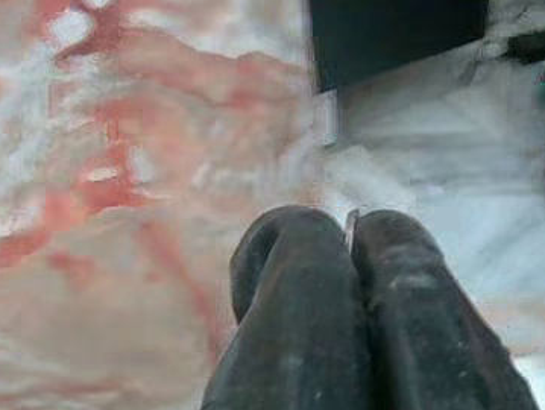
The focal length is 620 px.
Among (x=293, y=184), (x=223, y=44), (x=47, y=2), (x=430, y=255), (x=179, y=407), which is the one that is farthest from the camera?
(x=179, y=407)

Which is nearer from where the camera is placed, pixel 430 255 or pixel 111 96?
pixel 430 255

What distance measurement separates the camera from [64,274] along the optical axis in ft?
1.671

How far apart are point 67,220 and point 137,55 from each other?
14.1 cm

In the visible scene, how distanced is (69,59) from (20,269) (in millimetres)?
174

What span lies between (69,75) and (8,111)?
4.7cm

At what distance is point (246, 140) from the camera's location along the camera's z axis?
0.513 m

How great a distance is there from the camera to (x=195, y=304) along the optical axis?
585 mm

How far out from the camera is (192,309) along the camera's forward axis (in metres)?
0.586

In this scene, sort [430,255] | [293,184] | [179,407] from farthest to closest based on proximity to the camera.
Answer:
1. [179,407]
2. [293,184]
3. [430,255]

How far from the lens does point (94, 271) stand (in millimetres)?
519

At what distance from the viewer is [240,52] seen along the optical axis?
470 millimetres

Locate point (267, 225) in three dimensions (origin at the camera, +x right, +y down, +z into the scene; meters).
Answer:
(-0.001, 0.003, 0.092)

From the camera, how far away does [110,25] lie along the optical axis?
420mm

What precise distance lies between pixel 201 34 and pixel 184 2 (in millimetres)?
26

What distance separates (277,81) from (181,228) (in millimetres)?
149

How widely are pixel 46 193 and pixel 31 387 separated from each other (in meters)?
0.204

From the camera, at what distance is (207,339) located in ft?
2.022

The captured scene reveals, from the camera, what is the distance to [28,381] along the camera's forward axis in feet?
1.818

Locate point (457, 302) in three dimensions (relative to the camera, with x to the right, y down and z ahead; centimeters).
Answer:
(2.1, 1.1, 6.7)

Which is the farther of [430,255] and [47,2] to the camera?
[47,2]

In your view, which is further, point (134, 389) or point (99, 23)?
point (134, 389)

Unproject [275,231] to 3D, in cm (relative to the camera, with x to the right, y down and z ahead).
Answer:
(0.0, 0.4, 8.6)
